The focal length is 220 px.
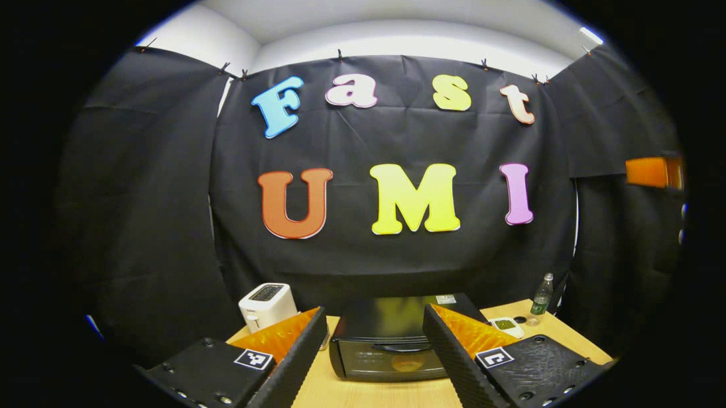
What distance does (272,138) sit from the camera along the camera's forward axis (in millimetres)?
809

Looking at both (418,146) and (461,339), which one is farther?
(418,146)

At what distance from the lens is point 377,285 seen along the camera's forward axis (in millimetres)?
693

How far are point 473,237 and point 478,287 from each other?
232 millimetres

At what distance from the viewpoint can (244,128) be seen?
0.795 m

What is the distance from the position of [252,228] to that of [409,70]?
3.469 feet

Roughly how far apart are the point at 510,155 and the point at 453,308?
745 mm

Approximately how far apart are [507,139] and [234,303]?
1491 mm

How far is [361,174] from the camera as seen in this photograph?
0.772 m

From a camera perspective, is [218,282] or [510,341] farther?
[218,282]

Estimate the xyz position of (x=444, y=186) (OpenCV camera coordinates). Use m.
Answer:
(0.299, -0.077, 0.736)

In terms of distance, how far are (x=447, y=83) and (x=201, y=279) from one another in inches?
57.12

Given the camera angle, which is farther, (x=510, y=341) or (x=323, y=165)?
(x=323, y=165)

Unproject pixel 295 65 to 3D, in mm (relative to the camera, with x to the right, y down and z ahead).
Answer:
(-367, -832, 840)

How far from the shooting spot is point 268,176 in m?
0.774

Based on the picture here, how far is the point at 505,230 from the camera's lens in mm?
678

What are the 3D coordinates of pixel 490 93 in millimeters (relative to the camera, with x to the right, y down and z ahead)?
(603, -632, 763)

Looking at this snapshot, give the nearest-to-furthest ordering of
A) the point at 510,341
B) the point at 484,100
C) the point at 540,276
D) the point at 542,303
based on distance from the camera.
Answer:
the point at 510,341
the point at 542,303
the point at 540,276
the point at 484,100

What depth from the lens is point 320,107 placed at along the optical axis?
0.816 m

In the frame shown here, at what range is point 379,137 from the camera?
2.607ft

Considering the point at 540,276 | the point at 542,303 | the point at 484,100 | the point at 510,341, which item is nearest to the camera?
the point at 510,341

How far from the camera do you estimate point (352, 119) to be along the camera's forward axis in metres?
0.804

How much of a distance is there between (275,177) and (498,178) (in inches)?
34.85
